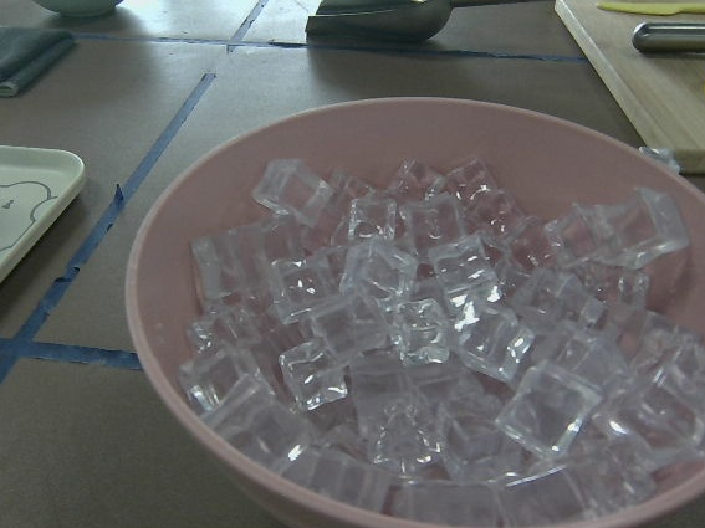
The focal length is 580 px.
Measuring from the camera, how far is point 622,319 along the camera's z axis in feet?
0.69

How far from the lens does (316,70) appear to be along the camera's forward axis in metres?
0.52

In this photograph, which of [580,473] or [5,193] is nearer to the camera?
[580,473]

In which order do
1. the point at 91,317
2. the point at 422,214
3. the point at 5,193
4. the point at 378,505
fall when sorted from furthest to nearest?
the point at 5,193
the point at 91,317
the point at 422,214
the point at 378,505

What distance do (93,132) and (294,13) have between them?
296mm

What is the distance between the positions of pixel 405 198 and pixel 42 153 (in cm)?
26.6

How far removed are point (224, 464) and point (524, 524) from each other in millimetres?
81

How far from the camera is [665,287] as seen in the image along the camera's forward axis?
0.23 metres

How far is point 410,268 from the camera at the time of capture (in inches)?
9.45

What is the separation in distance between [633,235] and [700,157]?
0.681ft

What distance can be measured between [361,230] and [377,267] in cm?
2.8

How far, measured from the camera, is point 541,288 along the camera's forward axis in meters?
0.23

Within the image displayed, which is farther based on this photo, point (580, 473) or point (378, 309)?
point (378, 309)

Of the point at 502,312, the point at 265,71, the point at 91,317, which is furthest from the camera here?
the point at 265,71

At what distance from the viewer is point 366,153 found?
0.28 m

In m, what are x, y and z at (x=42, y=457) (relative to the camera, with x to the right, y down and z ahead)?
(-0.128, 0.080, 0.234)

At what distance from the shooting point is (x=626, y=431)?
0.17 metres

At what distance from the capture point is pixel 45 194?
1.213 ft

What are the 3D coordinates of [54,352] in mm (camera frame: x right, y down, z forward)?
(-144, 43, 276)

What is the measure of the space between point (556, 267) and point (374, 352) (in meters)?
0.09

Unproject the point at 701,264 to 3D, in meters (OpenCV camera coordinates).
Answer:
(0.127, 0.000, 0.213)

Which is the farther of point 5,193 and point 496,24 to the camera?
point 496,24

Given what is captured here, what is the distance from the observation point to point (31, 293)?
0.31m
